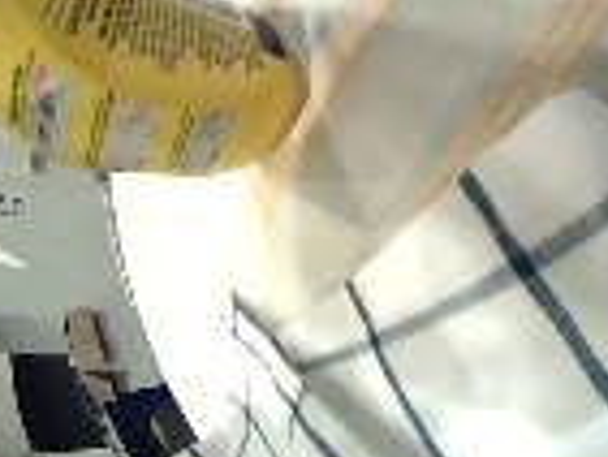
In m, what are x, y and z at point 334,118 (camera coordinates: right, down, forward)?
(0.009, -0.037, 0.109)

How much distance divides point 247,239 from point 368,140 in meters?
0.078

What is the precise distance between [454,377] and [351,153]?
7.1cm

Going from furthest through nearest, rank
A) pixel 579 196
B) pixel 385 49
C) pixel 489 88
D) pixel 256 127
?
pixel 256 127 > pixel 385 49 > pixel 489 88 > pixel 579 196

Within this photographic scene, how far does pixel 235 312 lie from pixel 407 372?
0.091m

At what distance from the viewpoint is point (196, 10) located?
94 millimetres

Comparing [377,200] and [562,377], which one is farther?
[377,200]

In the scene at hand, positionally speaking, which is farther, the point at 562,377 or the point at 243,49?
the point at 243,49

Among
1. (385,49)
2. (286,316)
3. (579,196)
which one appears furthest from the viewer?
(286,316)

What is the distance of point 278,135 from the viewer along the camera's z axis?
0.126 metres

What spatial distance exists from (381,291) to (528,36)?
3.11 inches

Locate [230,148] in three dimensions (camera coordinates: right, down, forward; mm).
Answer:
(-27, -26, 119)

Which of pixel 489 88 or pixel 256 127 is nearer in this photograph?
pixel 489 88

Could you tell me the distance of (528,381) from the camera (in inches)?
2.11

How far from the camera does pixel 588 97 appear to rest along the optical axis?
3.7cm

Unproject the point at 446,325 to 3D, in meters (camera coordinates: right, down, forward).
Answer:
(0.029, 0.023, 0.071)

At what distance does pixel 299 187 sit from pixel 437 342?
2.89 inches

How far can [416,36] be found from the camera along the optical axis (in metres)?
0.082

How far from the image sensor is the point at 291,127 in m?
0.125

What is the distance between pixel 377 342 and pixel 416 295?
0.024 m

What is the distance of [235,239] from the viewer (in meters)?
0.163

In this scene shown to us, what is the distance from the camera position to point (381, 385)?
0.097 metres

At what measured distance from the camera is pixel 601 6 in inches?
1.64
